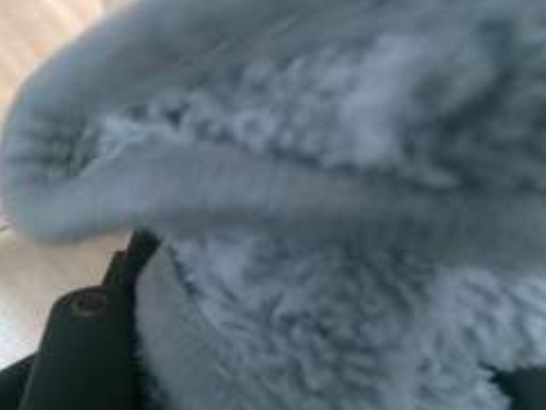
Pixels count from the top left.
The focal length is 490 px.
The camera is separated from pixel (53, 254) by 11.1 centimetres.
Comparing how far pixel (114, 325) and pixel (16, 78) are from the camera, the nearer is pixel (114, 325).
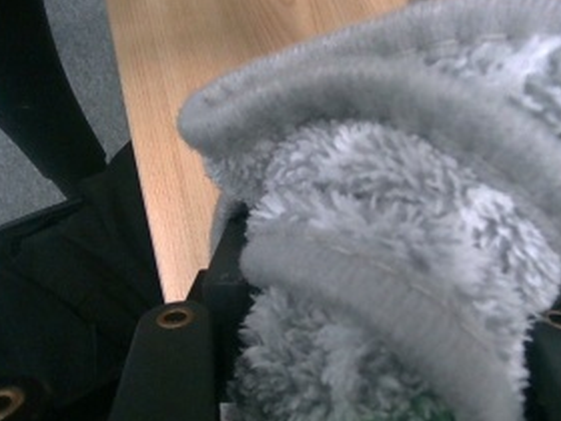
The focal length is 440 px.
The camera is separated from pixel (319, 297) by 6.8 centimetres.
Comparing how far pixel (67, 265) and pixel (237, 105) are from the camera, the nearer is pixel (237, 105).
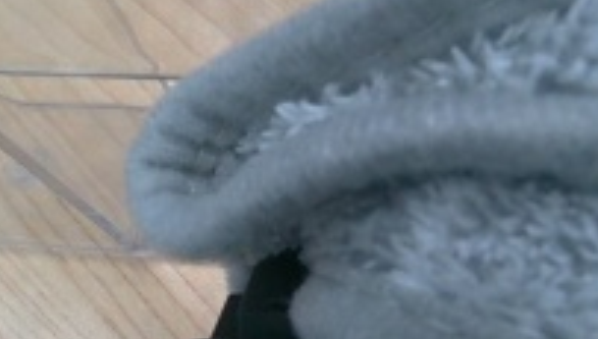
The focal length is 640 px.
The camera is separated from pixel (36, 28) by 20.4 centimetres.
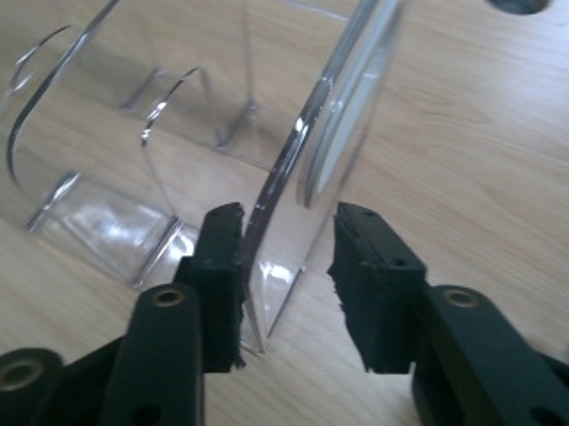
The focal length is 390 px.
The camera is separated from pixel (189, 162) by 24.6 centimetres.
